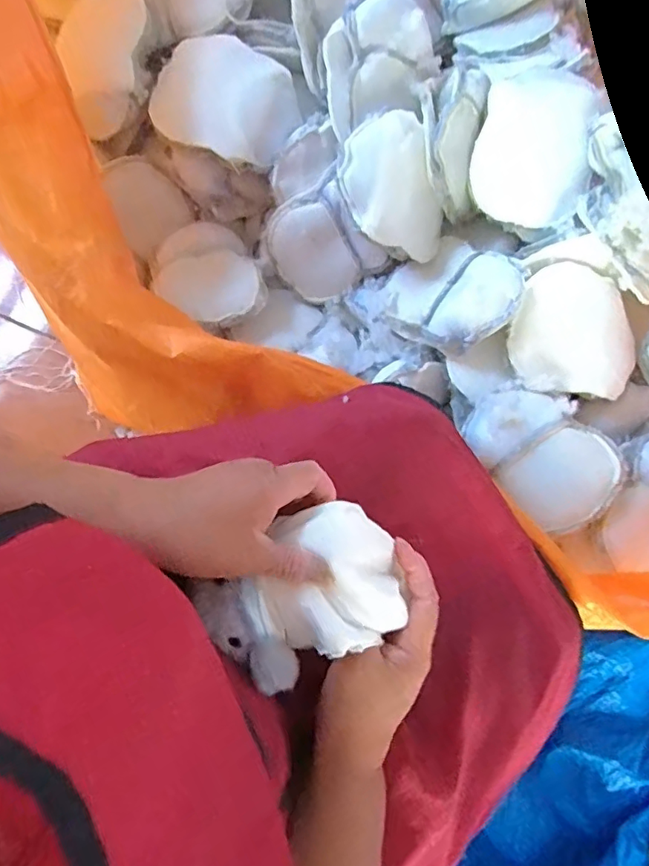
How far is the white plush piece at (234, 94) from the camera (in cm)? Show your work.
Endpoints: (159, 73), (301, 123)
Real size ≈ 18.5 cm
Apparent size = √((301 - 159)² + (123 - 73)²) = 151 px
Focal length ≈ 540 px
Distance from the camera = focal length · real size / apparent size = 540 · 18.5 / 151 = 66.2 cm
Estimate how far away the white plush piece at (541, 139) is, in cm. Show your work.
Endpoints: (536, 69), (535, 229)
Real size ≈ 19.0 cm
Apparent size = √((536 - 535)² + (229 - 69)²) = 160 px
Distance from the camera = focal length · real size / apparent size = 540 · 19.0 / 160 = 64.1 cm
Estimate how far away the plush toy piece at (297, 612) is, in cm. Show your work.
Endpoints: (209, 637), (394, 544)
Real size ≈ 13.6 cm
Apparent size = √((394 - 209)² + (637 - 544)²) = 207 px
Distance from the camera = focal length · real size / apparent size = 540 · 13.6 / 207 = 35.5 cm
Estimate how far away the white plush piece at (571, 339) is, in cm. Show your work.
Endpoints: (568, 260), (568, 394)
Real size ≈ 15.7 cm
Apparent size = 394 - 260 = 134 px
Distance from the camera = focal length · real size / apparent size = 540 · 15.7 / 134 = 63.3 cm
